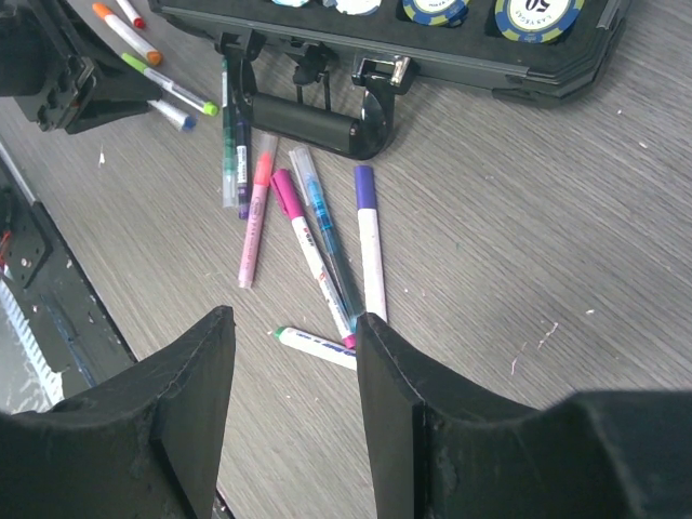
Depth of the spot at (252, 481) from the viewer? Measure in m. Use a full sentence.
The spot at (252, 481) sits 0.353 metres from the camera.
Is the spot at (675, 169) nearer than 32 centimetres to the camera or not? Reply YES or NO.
YES
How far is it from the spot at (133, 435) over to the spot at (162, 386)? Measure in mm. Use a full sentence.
The spot at (133, 435) and the spot at (162, 386) are 25 millimetres apart.
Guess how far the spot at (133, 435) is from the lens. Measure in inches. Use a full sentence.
The distance between the lens and the spot at (133, 435) is 2.3 inches.
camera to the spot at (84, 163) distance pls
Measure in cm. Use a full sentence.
The range from the camera to the spot at (84, 163) is 46.9 centimetres.
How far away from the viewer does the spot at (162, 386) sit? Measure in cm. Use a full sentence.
The spot at (162, 386) appears at a camera distance of 8.2 centimetres.
